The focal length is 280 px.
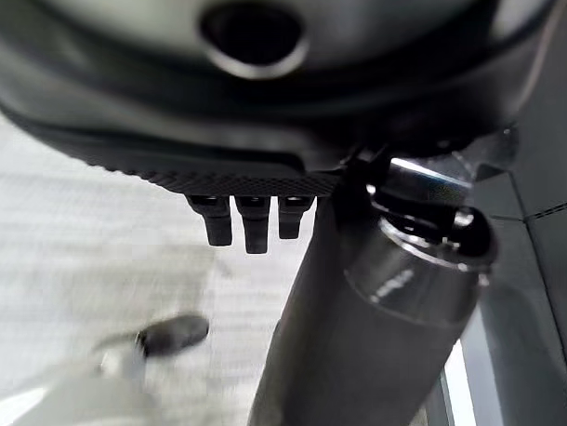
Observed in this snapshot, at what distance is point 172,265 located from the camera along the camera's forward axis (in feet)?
1.987

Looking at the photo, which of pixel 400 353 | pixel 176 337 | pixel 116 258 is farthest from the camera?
pixel 116 258

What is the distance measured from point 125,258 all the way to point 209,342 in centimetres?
24.6

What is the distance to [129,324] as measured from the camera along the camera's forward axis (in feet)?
1.845

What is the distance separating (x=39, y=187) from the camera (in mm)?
595

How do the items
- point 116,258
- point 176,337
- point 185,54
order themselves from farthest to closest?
point 116,258
point 176,337
point 185,54

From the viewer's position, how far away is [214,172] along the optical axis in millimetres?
74

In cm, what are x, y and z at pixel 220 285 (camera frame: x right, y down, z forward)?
(-13.7, 15.8, 61.5)

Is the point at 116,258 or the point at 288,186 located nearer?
the point at 288,186

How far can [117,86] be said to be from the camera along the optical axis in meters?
0.054

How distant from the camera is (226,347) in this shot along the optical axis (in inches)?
23.14

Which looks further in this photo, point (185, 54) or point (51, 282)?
point (51, 282)

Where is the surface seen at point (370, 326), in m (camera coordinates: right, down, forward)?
(0.023, 0.030, 0.074)

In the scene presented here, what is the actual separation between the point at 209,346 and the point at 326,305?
1.910 feet

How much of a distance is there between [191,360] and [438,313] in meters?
0.609

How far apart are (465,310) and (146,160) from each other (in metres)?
0.087

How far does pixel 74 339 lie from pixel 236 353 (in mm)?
305

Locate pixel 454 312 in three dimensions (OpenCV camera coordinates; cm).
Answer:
(4.3, 2.5, 6.9)

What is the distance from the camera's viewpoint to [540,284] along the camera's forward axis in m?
0.620

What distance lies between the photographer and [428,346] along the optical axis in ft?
0.237

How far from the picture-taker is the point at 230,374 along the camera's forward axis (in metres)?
0.576

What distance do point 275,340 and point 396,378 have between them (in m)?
0.049
